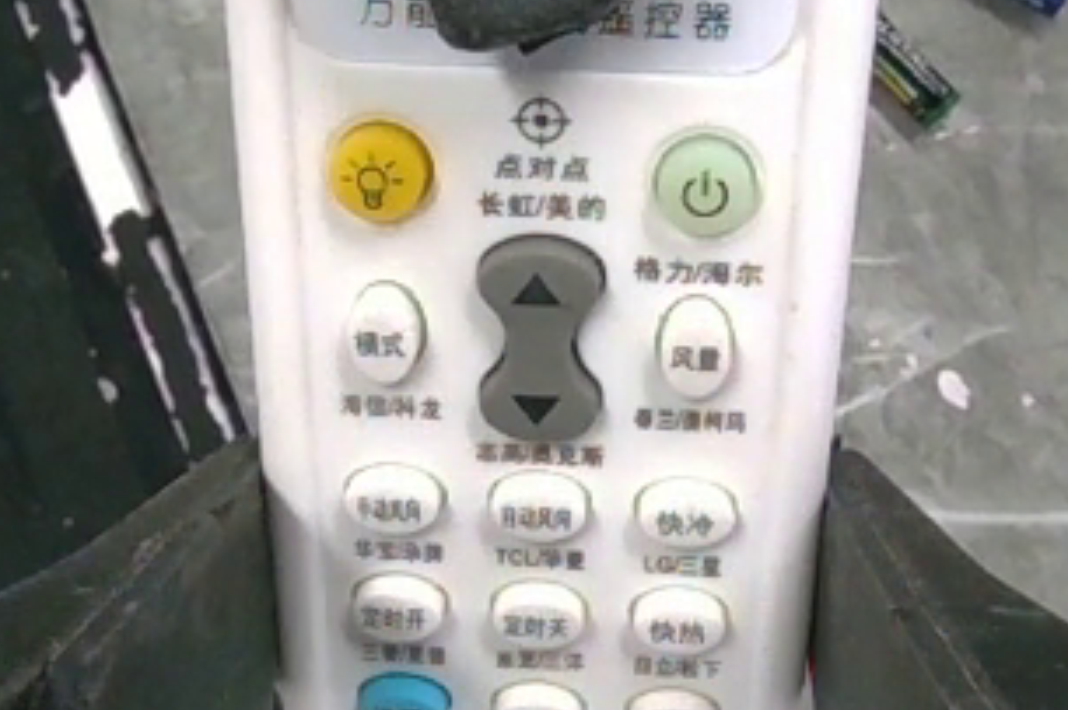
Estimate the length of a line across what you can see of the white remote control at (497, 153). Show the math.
Actual span ≈ 4.7 cm
Edge pixels: (239, 153), (856, 153)
Span in pixels = 856 − 239 = 617 px
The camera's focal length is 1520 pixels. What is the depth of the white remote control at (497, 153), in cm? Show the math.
Distance from the camera = focal length × actual span ÷ span in pixels = 1520 × 4.7 ÷ 617 = 11.6 cm
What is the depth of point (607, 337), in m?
0.121
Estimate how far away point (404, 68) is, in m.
0.113
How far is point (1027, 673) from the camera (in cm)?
8.8
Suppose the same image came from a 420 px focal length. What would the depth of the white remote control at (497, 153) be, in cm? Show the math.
Distance from the camera = focal length × actual span ÷ span in pixels = 420 × 4.7 ÷ 617 = 3.2 cm
